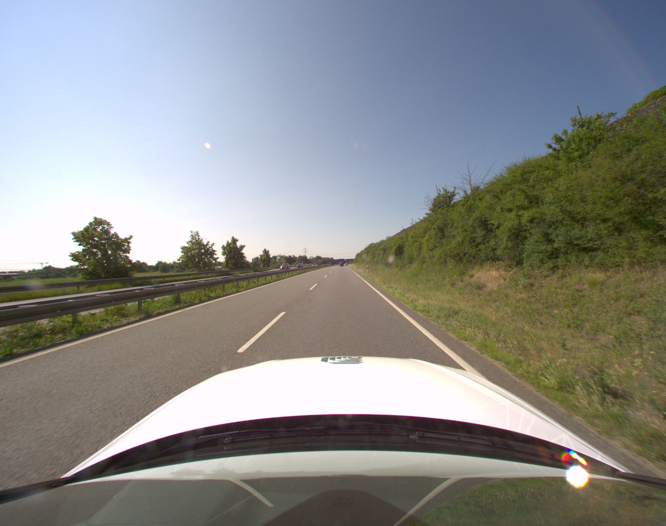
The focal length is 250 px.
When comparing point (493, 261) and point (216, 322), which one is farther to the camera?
point (493, 261)

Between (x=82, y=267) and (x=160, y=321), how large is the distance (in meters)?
24.0

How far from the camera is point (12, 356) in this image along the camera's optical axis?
4620 mm

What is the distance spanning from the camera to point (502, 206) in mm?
11003

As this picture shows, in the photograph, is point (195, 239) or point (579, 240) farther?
point (195, 239)

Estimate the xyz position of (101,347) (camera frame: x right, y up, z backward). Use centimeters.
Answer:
(-436, -157, -489)

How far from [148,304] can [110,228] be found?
20139 mm

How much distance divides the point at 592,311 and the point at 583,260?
2.26m

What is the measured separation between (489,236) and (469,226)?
4.57ft

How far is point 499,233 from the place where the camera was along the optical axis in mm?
9882

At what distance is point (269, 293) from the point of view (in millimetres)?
13099

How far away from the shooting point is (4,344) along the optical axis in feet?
17.7

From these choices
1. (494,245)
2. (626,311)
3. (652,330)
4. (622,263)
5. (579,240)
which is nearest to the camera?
(652,330)

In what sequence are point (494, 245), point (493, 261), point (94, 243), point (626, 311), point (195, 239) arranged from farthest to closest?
point (195, 239)
point (94, 243)
point (493, 261)
point (494, 245)
point (626, 311)

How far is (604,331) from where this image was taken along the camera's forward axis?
4.65m

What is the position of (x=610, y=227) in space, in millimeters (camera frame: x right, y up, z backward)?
(7485, 952, -6661)

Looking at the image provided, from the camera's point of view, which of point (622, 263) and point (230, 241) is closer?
point (622, 263)

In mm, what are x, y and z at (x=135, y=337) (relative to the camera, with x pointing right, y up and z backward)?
(-4200, -1565, -5509)

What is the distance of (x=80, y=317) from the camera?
6.67m

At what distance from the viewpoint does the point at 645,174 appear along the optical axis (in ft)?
20.0

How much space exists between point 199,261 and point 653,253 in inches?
1655

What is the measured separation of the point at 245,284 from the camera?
18.3m

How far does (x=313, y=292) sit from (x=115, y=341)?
8.45m
